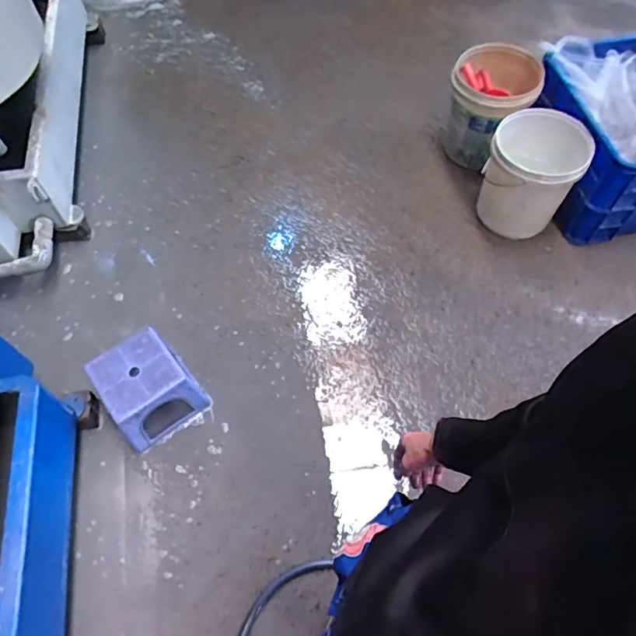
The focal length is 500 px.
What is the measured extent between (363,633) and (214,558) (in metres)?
1.155

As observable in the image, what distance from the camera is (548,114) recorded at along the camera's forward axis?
1719 millimetres

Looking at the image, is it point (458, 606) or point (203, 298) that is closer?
point (458, 606)

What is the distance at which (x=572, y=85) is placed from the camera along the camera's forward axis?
194.2 cm

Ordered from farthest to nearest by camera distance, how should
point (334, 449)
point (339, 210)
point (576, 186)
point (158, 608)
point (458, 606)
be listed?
point (339, 210) > point (576, 186) > point (334, 449) > point (158, 608) > point (458, 606)

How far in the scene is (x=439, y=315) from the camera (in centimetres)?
170.4

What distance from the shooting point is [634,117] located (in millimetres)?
1796

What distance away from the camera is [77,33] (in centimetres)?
217.3

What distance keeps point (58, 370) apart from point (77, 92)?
1122mm

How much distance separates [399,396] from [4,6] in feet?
5.208

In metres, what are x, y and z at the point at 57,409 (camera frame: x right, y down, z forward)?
(-0.695, 0.243, 1.332)

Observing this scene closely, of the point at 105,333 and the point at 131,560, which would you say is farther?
the point at 105,333

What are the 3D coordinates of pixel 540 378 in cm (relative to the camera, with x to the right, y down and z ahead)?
(71.1, 19.2, 159.6)

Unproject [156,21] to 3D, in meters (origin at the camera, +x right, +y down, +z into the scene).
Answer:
(-0.793, -1.458, 2.458)

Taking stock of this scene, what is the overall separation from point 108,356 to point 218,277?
1.723 ft

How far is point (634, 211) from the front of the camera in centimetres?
174.7

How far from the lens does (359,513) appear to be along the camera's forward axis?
1406 millimetres

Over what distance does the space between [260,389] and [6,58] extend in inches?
46.74

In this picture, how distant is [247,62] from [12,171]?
4.030ft

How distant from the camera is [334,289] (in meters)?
1.727

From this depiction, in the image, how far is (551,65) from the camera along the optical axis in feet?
6.350

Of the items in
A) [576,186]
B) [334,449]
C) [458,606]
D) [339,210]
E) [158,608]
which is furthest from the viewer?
[339,210]
